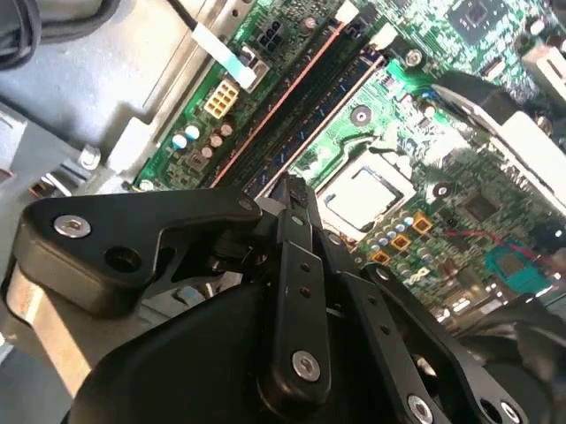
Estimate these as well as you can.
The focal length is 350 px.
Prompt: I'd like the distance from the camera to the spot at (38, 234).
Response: Around 0.064 m

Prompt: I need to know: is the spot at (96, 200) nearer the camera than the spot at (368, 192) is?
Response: Yes

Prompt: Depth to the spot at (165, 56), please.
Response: Around 0.198 m

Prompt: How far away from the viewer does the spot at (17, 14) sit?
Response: Around 0.180 m

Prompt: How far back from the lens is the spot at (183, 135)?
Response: Around 0.199 m

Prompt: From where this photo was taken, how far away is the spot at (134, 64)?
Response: Around 0.200 m

